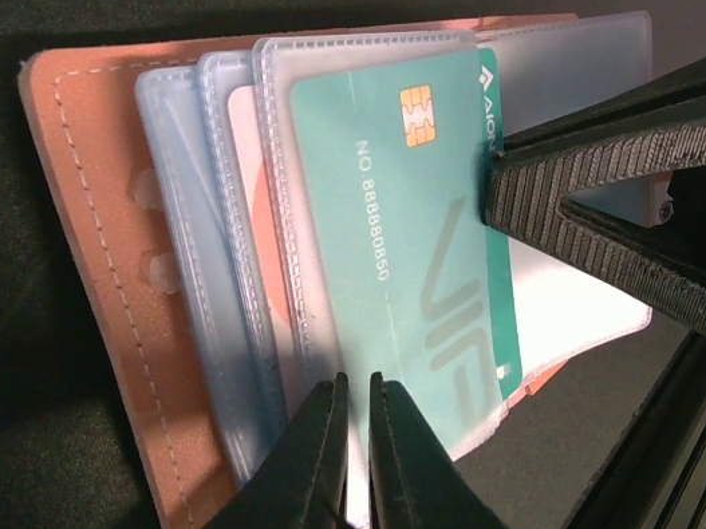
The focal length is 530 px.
Q1. pointing line of jaws within 4 centimetres of the teal card at (394, 249)
(A) No
(B) Yes
A1. B

Q2. By how much should the gripper move forward to bring its tips level with the teal card at (394, 249) (centimeters)?
A2. 1.8 centimetres

